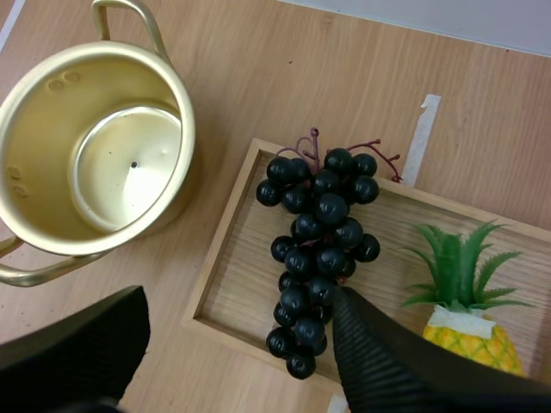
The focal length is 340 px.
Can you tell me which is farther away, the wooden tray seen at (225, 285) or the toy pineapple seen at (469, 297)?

wooden tray

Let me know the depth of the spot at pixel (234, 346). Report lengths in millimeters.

248

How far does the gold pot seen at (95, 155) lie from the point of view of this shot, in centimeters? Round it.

32

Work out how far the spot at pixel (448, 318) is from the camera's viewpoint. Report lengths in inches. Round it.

8

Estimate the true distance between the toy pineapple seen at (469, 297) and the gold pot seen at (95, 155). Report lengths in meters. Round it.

0.33

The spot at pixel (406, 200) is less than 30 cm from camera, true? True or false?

true

